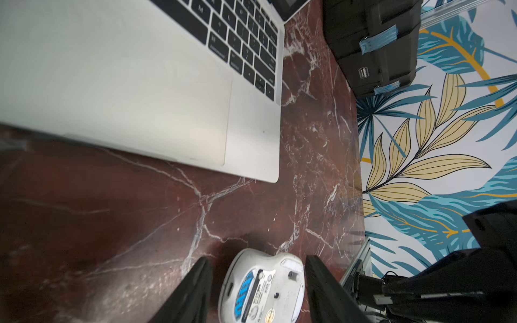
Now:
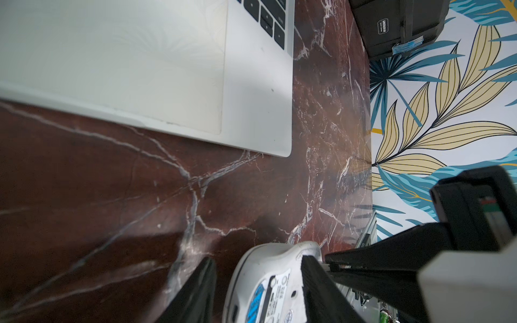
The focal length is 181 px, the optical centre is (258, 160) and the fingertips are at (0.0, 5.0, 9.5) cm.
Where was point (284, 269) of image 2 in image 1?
[271, 269]
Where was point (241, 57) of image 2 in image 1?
[241, 111]
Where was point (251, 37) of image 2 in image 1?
[248, 96]
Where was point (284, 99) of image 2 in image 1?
[273, 138]
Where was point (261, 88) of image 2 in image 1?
[255, 131]
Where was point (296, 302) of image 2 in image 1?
[278, 303]
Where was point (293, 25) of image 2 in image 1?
[281, 81]
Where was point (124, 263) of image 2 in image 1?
[155, 253]
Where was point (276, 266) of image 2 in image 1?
[264, 263]
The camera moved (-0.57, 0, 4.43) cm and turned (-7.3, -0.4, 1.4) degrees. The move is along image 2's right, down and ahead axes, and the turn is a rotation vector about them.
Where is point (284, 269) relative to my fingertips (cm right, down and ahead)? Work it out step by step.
Same point in image 1: (271, 269)
Lens distortion: small
Corrected for the turn = (271, 269) rotated by (7.3, 0.4, -1.4) degrees = (274, 239)
Disparity in y = 239 - 269 = -30 px
Pixels from centre = 239 - 160 = 79 px
Depth = (focal length * move down - pixels from centre * move ahead) / disparity = (181 * 0 - 79 * 4.43) / (-30) = (0 - 349.97) / (-30) = -349.97 / (-30) = 11.7 cm
Right of the camera: about 1.7 cm
Down from the camera: about 6.6 cm
From the fingertips = (right, down, depth) - fingertips = (1.7, 6.6, 11.7) - (0.0, 5.0, 9.5) = (1.7, 1.6, 2.2) cm
Between the fingers? no
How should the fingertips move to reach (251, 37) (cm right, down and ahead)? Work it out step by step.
Same point in image 1: (248, 96)
Lens distortion: small
Corrected for the turn = (248, 96) rotated by (7.3, 0.4, -1.4) degrees = (247, 69)
Disparity in y = 69 - 37 = 32 px
Pixels from centre = 69 - 160 = -91 px
Depth = (focal length * move down - pixels from centre * move ahead) / disparity = (181 * 0 - (-91) * 4.43) / 32 = (0 - (-403.13)) / 32 = 403.13 / 32 = 12.6 cm
Right of the camera: about -0.5 cm
Down from the camera: about -8.1 cm
From the fingertips = (right, down, depth) - fingertips = (-0.5, -8.1, 12.6) - (0.0, 5.0, 9.5) = (-0.5, -13.1, 3.1) cm
Between the fingers? no
